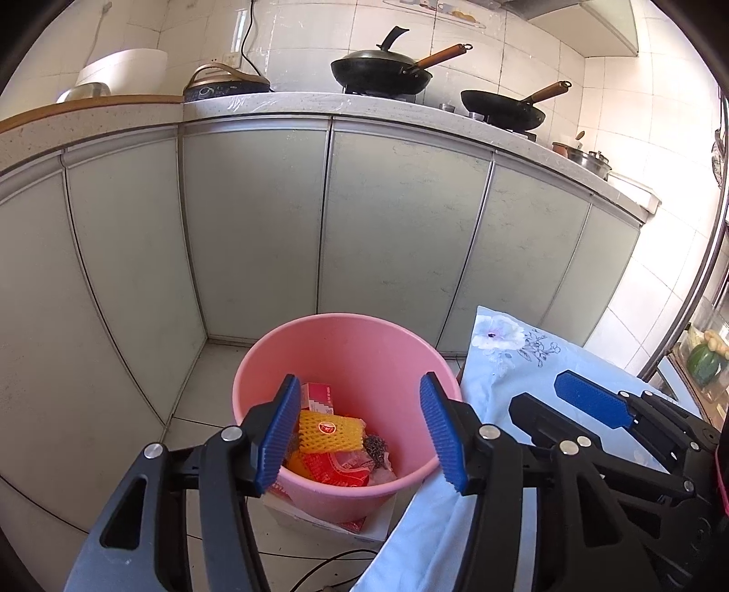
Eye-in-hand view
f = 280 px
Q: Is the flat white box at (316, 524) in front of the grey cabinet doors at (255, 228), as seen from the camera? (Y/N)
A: Y
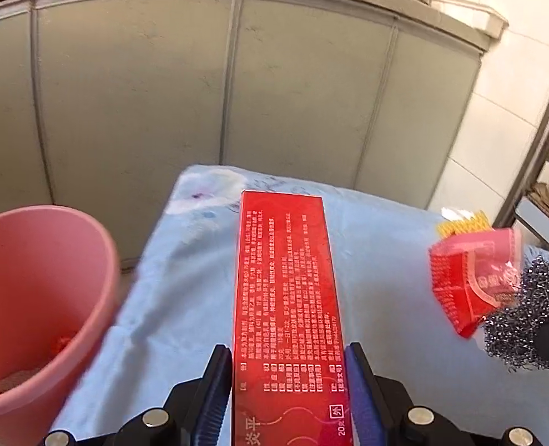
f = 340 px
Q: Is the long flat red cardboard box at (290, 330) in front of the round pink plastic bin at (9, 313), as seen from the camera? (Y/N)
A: Y
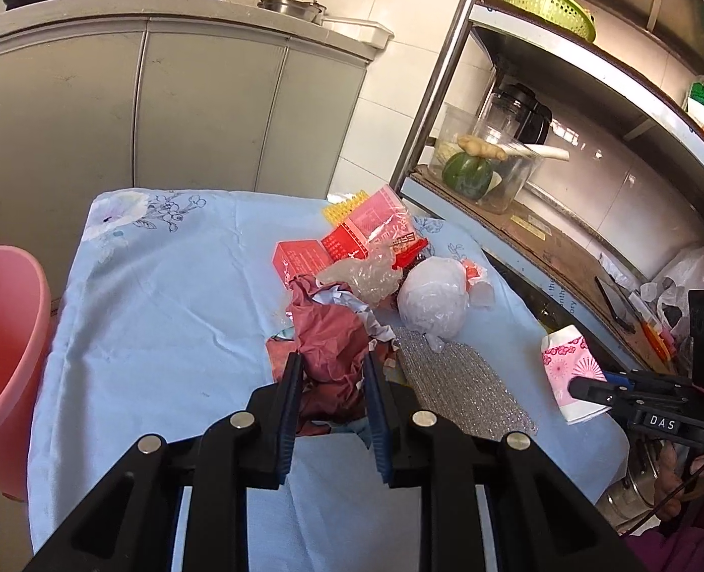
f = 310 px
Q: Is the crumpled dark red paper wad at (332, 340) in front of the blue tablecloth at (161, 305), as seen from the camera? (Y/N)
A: Y
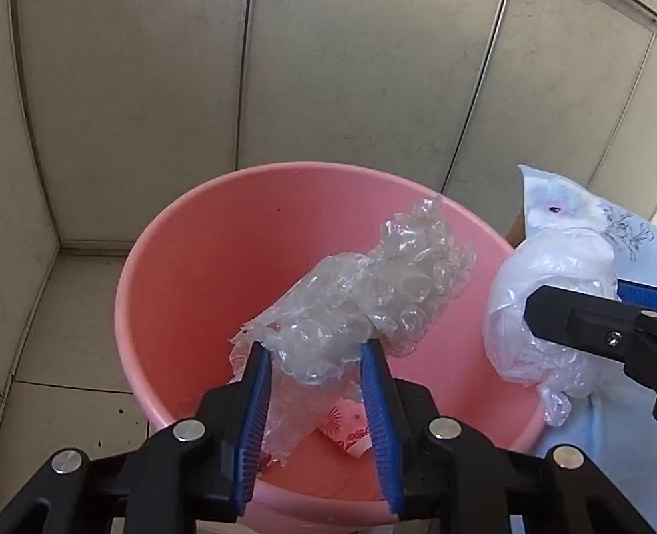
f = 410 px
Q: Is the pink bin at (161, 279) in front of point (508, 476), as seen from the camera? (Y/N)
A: N
